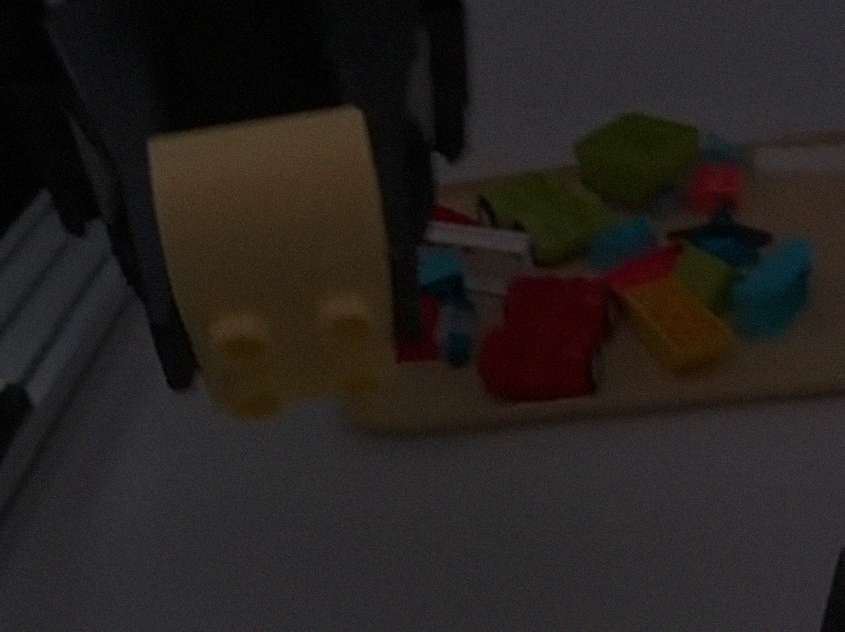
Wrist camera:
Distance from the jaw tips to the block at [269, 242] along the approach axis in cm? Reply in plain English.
Around 5.1 cm forward.
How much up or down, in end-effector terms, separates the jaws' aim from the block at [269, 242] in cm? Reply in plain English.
A correction of 1.6 cm up.
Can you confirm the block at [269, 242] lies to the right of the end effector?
no
